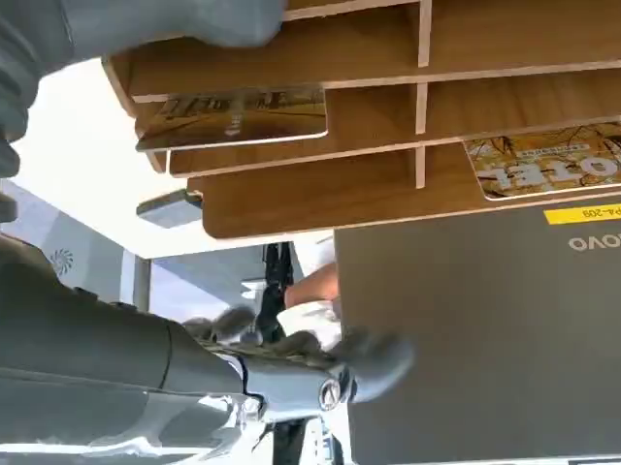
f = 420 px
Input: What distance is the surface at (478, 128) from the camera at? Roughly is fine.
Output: About 153 mm.
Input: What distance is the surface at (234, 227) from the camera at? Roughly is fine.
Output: About 185 mm.
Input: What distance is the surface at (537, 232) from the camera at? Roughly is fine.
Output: About 274 mm.
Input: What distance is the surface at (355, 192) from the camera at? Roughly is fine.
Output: About 183 mm.
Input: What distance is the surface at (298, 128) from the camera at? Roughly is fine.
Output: About 119 mm.
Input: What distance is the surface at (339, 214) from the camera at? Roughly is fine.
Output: About 180 mm.
